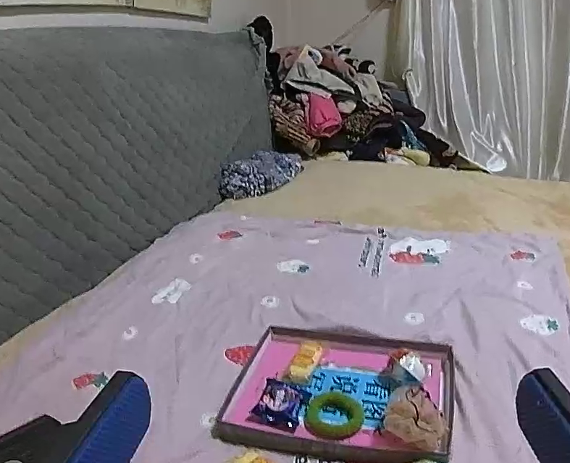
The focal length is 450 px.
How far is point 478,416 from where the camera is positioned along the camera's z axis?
1.757ft

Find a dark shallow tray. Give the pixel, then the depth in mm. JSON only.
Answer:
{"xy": [240, 395], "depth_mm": 621}

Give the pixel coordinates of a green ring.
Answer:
(334,413)

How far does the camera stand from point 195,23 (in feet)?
5.92

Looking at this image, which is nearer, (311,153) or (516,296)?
(516,296)

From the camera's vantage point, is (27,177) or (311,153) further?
(311,153)

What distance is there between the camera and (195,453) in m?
0.52

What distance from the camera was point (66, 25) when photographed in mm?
1121

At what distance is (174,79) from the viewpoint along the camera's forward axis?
1363mm

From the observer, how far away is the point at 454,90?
2.49 meters

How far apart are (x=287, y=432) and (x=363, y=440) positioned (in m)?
0.10

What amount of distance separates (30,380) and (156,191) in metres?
0.73

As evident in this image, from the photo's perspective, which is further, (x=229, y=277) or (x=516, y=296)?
(x=229, y=277)

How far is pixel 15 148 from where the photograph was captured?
797mm

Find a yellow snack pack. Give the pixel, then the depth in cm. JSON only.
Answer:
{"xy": [306, 359], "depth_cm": 65.7}

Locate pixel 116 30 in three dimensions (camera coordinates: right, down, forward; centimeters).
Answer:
(-54.6, -63.3, 123.9)

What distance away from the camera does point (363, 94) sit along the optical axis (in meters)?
2.19

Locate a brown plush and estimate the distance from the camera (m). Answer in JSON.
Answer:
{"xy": [415, 415], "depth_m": 0.492}

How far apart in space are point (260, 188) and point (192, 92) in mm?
415

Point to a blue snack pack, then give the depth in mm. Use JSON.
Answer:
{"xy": [278, 402], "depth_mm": 577}

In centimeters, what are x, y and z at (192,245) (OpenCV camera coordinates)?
(-23.0, 3.5, 108.7)

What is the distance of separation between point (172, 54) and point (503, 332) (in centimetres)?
129.9
